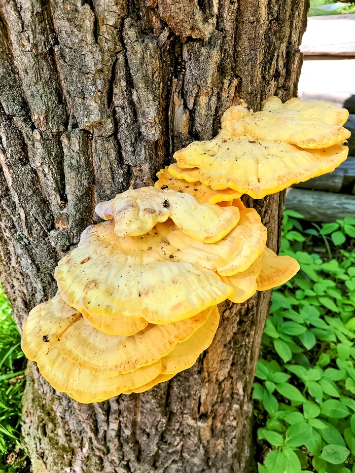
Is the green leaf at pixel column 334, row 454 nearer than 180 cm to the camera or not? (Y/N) Y
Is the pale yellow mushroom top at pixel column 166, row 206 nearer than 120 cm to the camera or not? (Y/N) Y
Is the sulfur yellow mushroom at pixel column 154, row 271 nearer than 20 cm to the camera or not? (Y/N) N
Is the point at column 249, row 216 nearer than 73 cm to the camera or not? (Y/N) Y
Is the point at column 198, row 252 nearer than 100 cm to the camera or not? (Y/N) Y
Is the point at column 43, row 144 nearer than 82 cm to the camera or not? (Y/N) Y
